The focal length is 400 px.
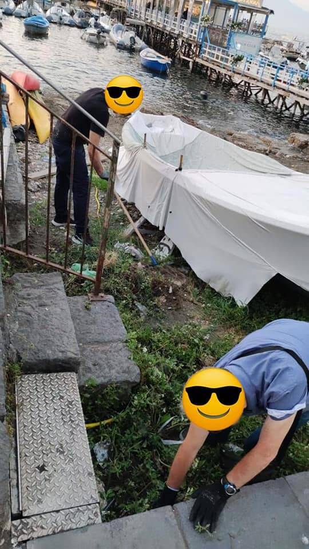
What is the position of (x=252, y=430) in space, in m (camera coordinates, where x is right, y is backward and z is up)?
(0.79, -3.23, -1.26)

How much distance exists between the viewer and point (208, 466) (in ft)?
9.21

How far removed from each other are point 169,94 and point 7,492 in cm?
2302

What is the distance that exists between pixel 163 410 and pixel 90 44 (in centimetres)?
3664

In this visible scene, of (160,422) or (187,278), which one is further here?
(187,278)

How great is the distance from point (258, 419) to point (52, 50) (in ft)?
101

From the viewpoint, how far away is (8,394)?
2.41 metres

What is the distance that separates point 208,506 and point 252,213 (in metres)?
3.44

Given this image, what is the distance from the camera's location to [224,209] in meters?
5.04

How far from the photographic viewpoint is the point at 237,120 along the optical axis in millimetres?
19625

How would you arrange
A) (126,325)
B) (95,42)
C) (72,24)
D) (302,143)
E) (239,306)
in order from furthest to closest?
(72,24) > (95,42) > (302,143) > (239,306) > (126,325)

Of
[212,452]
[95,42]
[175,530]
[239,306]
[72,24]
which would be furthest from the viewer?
[72,24]

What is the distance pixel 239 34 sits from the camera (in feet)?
94.7

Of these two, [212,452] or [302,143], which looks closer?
[212,452]

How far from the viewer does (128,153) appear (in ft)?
22.4

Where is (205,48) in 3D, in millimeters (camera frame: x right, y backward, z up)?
(3869, -30266, 17053)

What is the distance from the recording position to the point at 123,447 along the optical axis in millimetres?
2801

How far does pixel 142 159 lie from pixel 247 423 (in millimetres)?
4481

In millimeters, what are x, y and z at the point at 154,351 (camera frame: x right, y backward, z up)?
(-3, -3836, -737)

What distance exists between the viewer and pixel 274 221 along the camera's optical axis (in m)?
4.64

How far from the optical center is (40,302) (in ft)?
10.2

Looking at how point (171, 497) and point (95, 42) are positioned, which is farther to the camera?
point (95, 42)

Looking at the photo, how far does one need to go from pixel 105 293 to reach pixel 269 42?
67.0 m
